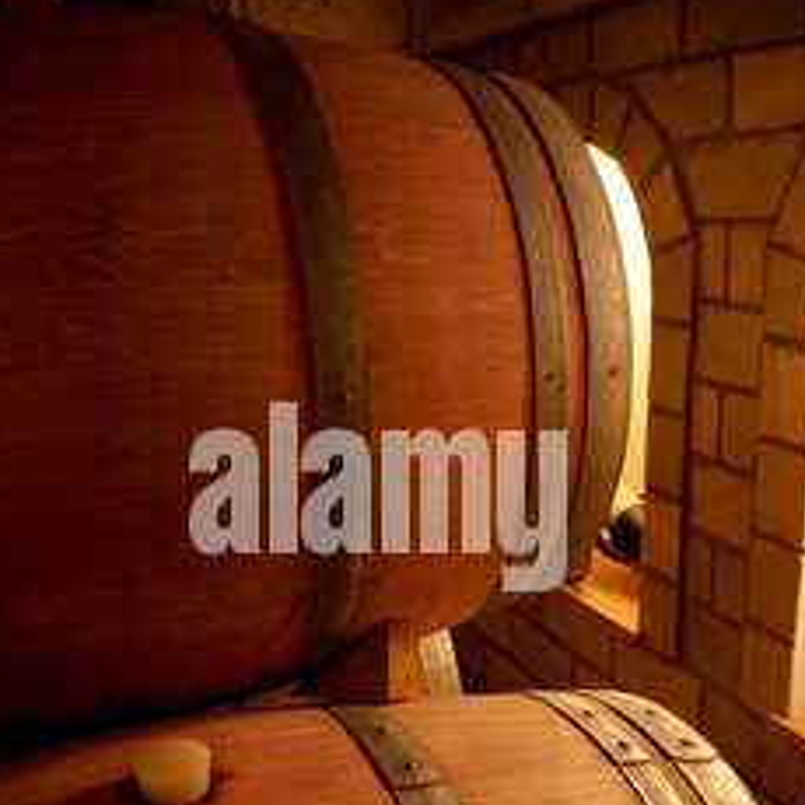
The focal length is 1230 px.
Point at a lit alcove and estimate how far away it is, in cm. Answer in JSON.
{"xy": [635, 460], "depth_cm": 203.7}
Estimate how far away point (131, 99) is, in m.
0.762
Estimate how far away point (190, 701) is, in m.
0.849
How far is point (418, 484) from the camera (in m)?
0.831
